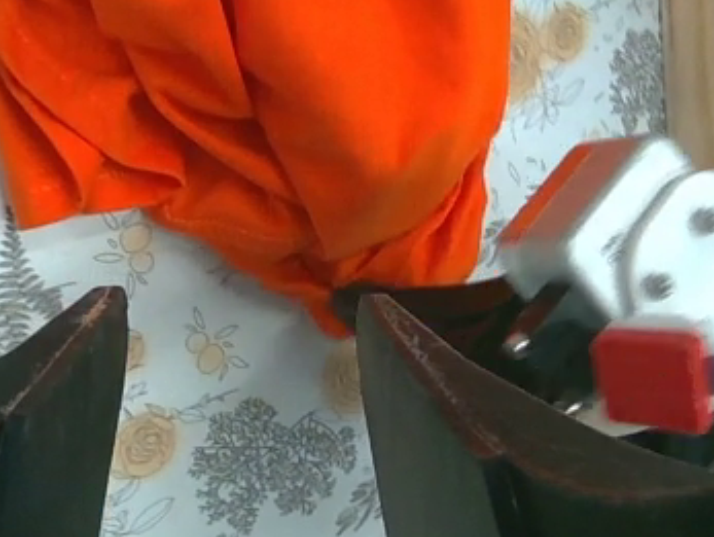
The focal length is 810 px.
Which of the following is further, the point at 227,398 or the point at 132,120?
the point at 227,398

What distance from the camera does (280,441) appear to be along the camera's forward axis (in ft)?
1.17

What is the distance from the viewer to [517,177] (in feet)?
1.38

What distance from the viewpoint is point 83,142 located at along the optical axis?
24.8cm

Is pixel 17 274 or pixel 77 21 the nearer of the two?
pixel 77 21

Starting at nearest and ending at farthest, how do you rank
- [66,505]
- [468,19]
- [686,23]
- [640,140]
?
1. [66,505]
2. [640,140]
3. [468,19]
4. [686,23]

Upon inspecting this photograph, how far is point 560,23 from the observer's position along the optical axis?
1.387 ft

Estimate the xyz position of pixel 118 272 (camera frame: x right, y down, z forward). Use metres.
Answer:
(-0.090, 0.002, 0.296)

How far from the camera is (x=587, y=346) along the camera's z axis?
0.592ft

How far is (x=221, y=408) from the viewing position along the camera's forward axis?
0.33m

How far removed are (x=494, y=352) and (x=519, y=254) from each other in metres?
0.05

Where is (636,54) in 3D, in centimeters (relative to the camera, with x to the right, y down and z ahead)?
(15.4, -11.9, 46.4)

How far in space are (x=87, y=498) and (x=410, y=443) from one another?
0.05 m

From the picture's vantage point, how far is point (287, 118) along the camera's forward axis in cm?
25.9

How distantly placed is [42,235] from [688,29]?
368 mm

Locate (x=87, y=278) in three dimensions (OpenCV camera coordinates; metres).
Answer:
(-0.099, 0.004, 0.288)

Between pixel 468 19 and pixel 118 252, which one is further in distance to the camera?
pixel 118 252

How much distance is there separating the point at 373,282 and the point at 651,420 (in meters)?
0.16

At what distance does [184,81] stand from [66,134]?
1.62 inches

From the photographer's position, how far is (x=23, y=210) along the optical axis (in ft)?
0.83

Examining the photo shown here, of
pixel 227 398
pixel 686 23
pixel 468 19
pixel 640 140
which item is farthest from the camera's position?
pixel 686 23

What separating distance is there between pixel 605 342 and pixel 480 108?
132 mm

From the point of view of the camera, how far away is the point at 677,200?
0.18 m
